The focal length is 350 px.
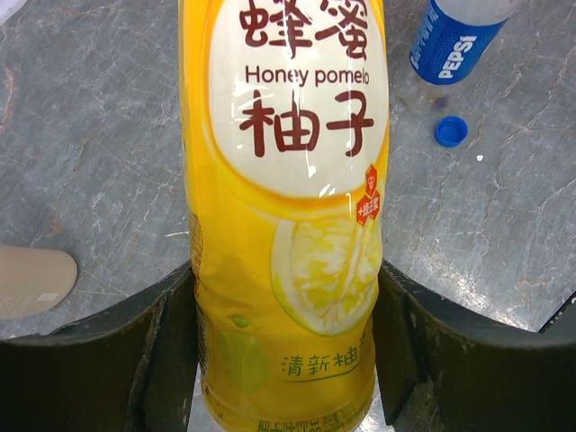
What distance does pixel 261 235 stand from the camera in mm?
85

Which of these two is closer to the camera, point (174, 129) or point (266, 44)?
point (266, 44)

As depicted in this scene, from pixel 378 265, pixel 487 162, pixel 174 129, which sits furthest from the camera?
pixel 174 129

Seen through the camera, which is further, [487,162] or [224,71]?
[487,162]

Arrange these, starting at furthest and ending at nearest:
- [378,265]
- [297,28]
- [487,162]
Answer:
1. [487,162]
2. [378,265]
3. [297,28]

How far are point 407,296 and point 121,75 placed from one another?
450mm

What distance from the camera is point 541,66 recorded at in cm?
37.4

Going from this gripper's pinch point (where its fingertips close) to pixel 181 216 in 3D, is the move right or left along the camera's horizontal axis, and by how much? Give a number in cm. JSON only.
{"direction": "left", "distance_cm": 12.0}

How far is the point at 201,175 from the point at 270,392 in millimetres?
62

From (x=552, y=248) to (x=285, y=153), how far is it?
368 millimetres

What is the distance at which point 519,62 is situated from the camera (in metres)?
0.377

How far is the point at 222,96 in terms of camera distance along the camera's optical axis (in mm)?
81

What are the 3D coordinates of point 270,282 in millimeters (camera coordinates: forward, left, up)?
(87, 6, -16)

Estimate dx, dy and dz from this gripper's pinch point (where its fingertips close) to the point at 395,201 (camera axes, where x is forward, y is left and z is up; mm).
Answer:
(216, -108, 36)

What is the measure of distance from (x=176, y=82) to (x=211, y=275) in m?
0.380

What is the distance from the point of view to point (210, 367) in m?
0.088

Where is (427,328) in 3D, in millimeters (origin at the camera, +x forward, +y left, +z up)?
(75, -29, -24)

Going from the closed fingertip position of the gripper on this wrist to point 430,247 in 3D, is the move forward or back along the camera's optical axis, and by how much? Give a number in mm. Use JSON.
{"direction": "forward", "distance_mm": 204}

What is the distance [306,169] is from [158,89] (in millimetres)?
396

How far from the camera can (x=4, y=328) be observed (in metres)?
0.385

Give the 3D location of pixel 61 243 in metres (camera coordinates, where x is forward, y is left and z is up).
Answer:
(0.394, 0.261, -0.030)

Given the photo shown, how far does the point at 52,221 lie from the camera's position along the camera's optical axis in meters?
0.399

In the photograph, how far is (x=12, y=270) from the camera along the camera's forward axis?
30.7 cm

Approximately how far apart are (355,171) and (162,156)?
1.178ft

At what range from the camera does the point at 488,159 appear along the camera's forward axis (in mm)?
363

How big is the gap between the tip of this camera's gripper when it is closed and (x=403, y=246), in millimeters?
236

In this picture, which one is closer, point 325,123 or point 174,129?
point 325,123
